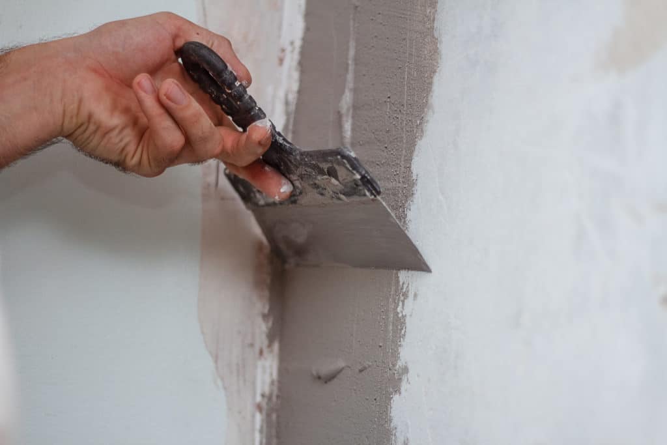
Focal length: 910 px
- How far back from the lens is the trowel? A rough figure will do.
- 61 cm
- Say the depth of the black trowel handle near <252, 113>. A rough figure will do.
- 59 cm
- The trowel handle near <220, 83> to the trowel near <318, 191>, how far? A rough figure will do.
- 10 cm
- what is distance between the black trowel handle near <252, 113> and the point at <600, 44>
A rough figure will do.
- 22 cm
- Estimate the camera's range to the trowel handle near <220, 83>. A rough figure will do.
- 59 cm
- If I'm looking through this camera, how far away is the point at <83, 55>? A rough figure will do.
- 59 cm
